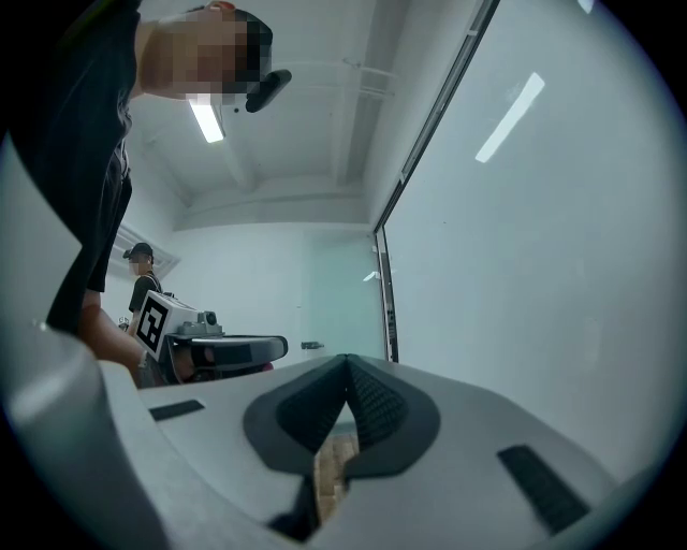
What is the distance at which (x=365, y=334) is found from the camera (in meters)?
1.740

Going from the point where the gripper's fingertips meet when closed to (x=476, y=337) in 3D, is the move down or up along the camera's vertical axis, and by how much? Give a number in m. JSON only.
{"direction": "down", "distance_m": 0.077}

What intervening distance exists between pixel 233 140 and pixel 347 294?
2.405 metres

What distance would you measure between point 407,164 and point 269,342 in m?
1.461

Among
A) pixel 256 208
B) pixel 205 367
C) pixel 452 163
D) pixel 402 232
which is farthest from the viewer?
pixel 256 208

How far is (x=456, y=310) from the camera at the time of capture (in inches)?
13.13

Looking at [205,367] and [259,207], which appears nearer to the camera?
[205,367]

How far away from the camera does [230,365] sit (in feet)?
0.440

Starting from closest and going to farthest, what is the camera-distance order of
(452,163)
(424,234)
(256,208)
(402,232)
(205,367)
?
(205,367), (452,163), (424,234), (402,232), (256,208)

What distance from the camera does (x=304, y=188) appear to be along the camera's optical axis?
237.0 cm

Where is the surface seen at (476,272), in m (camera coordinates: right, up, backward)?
(0.268, 0.006, -0.278)

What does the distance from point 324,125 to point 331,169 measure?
2.442 feet

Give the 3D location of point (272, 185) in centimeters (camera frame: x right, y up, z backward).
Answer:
(-119.4, 148.1, -233.2)

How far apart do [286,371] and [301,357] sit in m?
1.787

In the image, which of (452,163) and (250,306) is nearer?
(452,163)

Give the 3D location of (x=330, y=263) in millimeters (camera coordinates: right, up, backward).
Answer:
(-174, 138, -1899)

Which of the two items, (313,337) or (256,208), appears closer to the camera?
(313,337)

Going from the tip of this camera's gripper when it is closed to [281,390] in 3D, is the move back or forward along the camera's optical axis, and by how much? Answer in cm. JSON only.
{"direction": "back", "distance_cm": 4.8}

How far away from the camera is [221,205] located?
7.125 ft

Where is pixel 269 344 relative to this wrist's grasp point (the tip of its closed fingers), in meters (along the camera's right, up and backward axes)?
(-0.075, -0.023, -0.054)

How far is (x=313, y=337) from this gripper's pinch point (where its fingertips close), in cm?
171.0

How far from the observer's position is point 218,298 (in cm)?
168.5

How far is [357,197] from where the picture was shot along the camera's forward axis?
2.462m

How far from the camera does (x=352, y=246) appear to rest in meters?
1.986

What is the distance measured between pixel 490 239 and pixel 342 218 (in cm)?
225.3

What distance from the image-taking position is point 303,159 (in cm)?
210.4

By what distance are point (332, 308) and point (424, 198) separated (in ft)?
4.951
